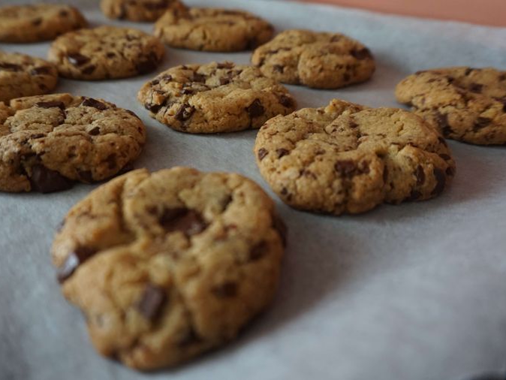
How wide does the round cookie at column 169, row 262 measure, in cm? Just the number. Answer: 6.8
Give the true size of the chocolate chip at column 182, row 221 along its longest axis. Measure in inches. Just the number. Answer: 0.6
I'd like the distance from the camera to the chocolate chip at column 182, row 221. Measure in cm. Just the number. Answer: 22.5
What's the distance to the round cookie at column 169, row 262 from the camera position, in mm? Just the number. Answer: 206
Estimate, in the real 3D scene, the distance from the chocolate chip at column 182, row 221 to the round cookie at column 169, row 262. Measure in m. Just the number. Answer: 0.022
